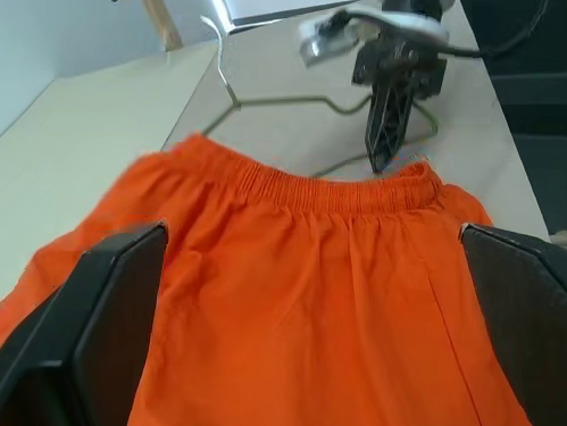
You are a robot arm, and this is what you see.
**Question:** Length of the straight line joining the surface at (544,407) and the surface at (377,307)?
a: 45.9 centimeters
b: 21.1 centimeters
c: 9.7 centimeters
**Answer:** b

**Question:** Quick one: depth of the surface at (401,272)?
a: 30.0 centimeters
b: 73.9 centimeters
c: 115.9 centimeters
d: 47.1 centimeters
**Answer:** a

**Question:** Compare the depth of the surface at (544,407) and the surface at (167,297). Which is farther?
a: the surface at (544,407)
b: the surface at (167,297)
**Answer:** b

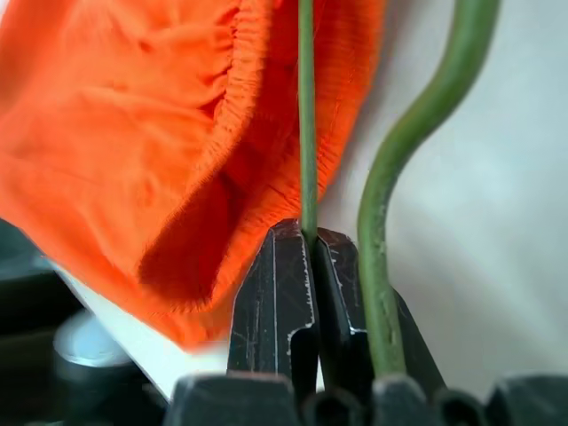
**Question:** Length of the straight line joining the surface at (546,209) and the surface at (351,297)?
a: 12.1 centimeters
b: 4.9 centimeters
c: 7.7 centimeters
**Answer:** c

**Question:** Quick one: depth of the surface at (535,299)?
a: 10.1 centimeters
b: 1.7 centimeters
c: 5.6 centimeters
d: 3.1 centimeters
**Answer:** a

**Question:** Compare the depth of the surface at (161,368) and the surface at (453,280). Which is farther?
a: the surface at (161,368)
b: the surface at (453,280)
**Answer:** a

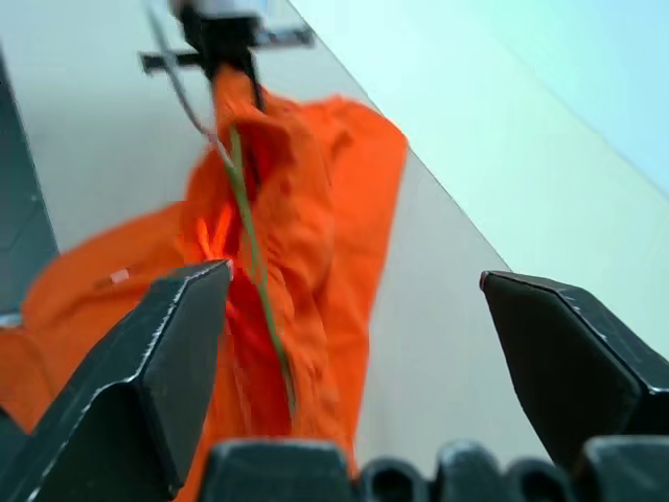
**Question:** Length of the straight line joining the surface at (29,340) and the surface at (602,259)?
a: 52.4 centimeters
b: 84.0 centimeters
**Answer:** a

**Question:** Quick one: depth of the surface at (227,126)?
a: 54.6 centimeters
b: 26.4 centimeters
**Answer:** b

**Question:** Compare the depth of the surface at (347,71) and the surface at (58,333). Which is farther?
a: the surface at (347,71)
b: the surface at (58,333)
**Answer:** a

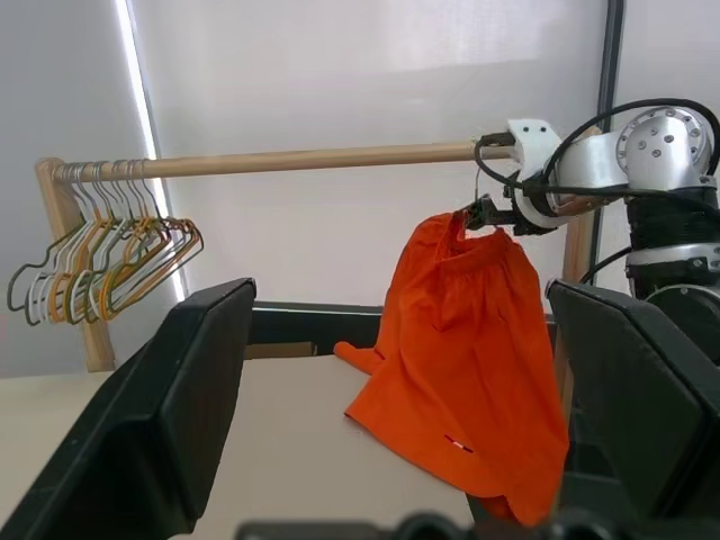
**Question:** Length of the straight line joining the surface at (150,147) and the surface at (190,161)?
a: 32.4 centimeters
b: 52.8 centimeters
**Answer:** b

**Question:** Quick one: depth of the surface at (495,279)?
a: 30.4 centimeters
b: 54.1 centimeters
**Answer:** b

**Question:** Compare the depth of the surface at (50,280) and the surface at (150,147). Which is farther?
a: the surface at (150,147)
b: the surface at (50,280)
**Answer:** a

